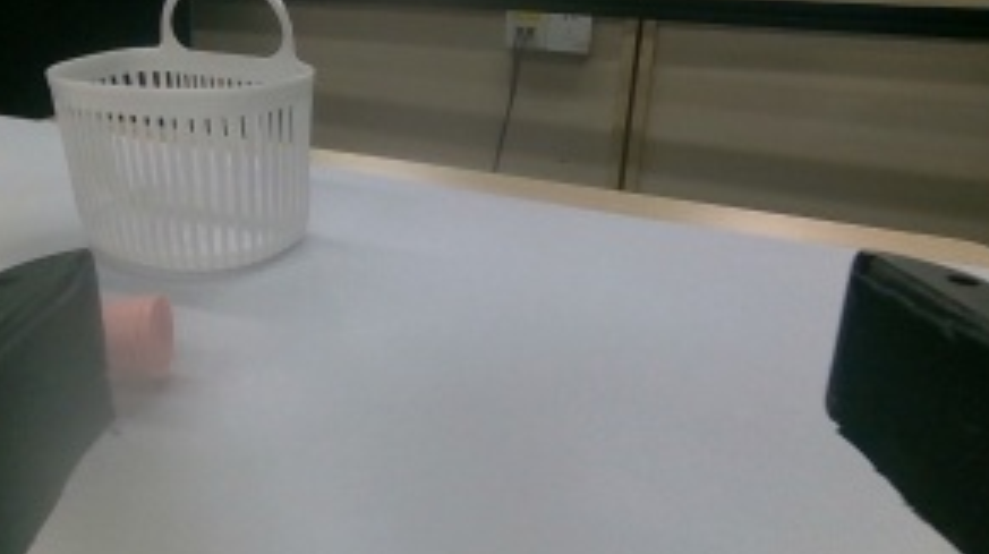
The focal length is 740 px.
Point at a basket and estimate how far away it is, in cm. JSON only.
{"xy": [181, 120], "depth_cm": 33.2}
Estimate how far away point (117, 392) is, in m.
0.276
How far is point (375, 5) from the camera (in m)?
1.626
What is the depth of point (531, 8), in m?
1.488
